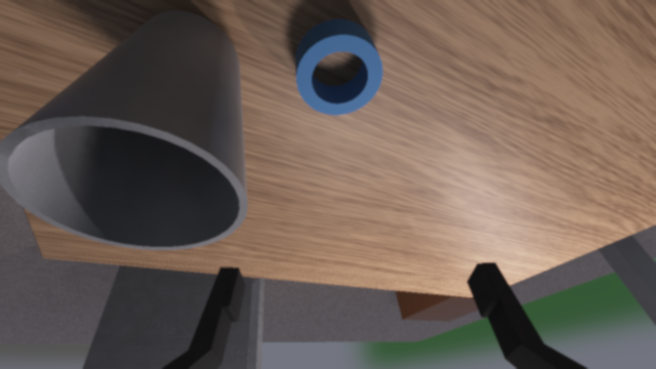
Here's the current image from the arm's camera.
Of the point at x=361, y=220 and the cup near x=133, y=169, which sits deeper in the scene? the point at x=361, y=220
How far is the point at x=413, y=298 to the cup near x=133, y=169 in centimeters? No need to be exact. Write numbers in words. two hundred sixty-seven centimetres
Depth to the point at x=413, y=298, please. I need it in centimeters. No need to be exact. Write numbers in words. two hundred forty-eight centimetres
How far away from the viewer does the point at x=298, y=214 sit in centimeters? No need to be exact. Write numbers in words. thirty centimetres
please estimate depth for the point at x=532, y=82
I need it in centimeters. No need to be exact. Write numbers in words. twenty centimetres
